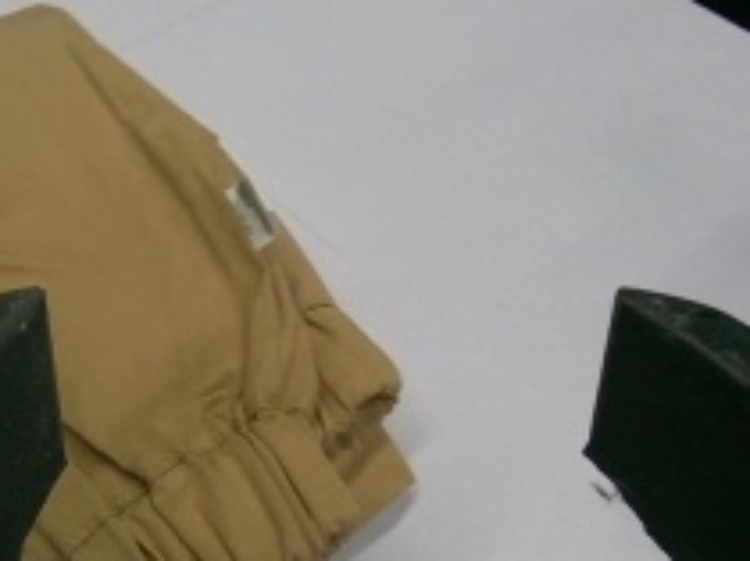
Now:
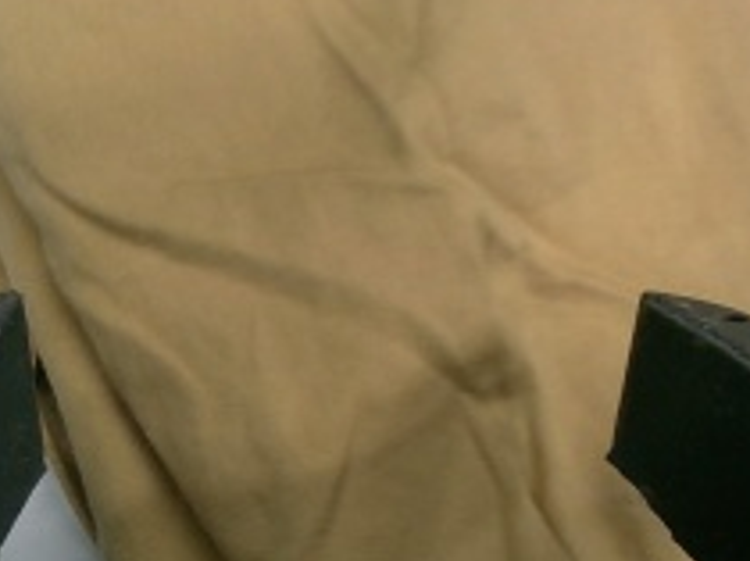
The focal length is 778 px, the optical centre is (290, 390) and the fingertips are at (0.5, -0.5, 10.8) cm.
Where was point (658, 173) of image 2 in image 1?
[53, 206]
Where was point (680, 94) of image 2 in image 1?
[63, 166]
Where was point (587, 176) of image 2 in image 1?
out of view
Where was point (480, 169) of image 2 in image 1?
out of view
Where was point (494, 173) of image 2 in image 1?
out of view
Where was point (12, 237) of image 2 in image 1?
out of view
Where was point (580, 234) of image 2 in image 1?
[6, 243]
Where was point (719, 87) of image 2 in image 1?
[86, 158]
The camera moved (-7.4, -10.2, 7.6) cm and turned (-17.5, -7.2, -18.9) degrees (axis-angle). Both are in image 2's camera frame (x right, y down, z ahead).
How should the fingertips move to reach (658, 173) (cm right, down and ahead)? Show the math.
Same point in image 1: (53, 206)
Lens distortion: small
Corrected for the turn = (53, 206) rotated by (17.5, 7.2, 18.9) degrees = (251, -123)
Shift in x = 251 − 658 = -407 px
Pixels from centre = 251 − 290 = -39 px
Depth = (focal length × move right − pixels from centre × move ahead) ÷ shift = (778 × (-7.4) − (-39) × 7.6) ÷ (-407) = (-5757.2 − (-296.4)) ÷ (-407) = -5460.8 ÷ (-407) = 13.4 cm
Right of the camera = (x − centre x) × depth ÷ focal length = (658 − 290) × 13.4 ÷ 778 = 6.3 cm
Down from the camera = (y − centre y) × depth ÷ focal length = (173 − 390) × 13.4 ÷ 778 = -3.7 cm
From the fingertips = (right, down, depth) − fingertips = (6.3, -3.7, 13.4) − (0.5, -0.5, 10.8) = (5.8, -3.2, 2.6) cm
Between the fingers? no
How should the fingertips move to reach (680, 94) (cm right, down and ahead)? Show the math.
Same point in image 1: (63, 166)
Lens distortion: small
Corrected for the turn = (63, 166) rotated by (17.5, 7.2, 18.9) degrees = (275, -171)
Shift in x = 275 − 680 = -405 px
Pixels from centre = 275 − 290 = -15 px
Depth = (focal length × move right − pixels from centre × move ahead) ÷ shift = (778 × (-7.4) − (-15) × 7.6) ÷ (-405) = (-5757.2 − (-114)) ÷ (-405) = -5643.2 ÷ (-405) = 13.9 cm
Right of the camera = (x − centre x) × depth ÷ focal length = (680 − 290) × 13.9 ÷ 778 = 7.0 cm
Down from the camera = (y − centre y) × depth ÷ focal length = (94 − 390) × 13.9 ÷ 778 = -5.3 cm
From the fingertips = (right, down, depth) − fingertips = (7.0, -5.3, 13.9) − (0.5, -0.5, 10.8) = (6.5, -4.8, 3.1) cm
Between the fingers? no
